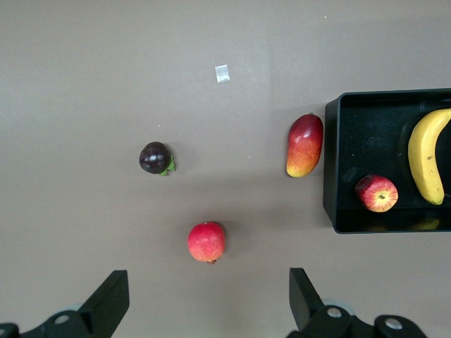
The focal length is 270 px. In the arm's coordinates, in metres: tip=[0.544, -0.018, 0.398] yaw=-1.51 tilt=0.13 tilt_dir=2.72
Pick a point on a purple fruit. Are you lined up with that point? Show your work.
Purple fruit: at (155, 158)
Where the gripper would land: (234, 162)
Error right in the image: about -0.147 m
Error up in the image: about 0.017 m
Image right, in the arm's axes = (cos(yaw), sin(yaw)) = (cos(-1.51), sin(-1.51)) = (0.061, -0.998)
Image up, in the arm's axes = (-sin(yaw), cos(yaw)) = (0.998, 0.061)
Move = error right * image right + error up * image up = -0.147 * (0.061, -0.998) + 0.017 * (0.998, 0.061) = (0.008, 0.148) m
Goal = tip + move = (0.544, -0.018) + (0.008, 0.148) = (0.552, 0.130) m
Length of the move = sqrt(0.008^2 + 0.148^2) = 0.148 m
Lined up (within 0.02 m)? 0.148 >= 0.02, so no
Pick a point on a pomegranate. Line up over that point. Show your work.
Pomegranate: at (206, 241)
Where the gripper would land: (234, 162)
Error right in the image: about -0.055 m
Error up in the image: about -0.144 m
Image right, in the arm's axes = (cos(yaw), sin(yaw)) = (cos(-1.51), sin(-1.51)) = (0.061, -0.998)
Image up, in the arm's axes = (-sin(yaw), cos(yaw)) = (0.998, 0.061)
Move = error right * image right + error up * image up = -0.055 * (0.061, -0.998) + (-0.144) * (0.998, 0.061) = (-0.147, 0.046) m
Goal = tip + move = (0.544, -0.018) + (-0.147, 0.046) = (0.397, 0.028) m
Length of the move = sqrt((-0.147)^2 + 0.046^2) = 0.154 m
Lined up before the move (within 0.02 m)? 0.154 >= 0.02, so no
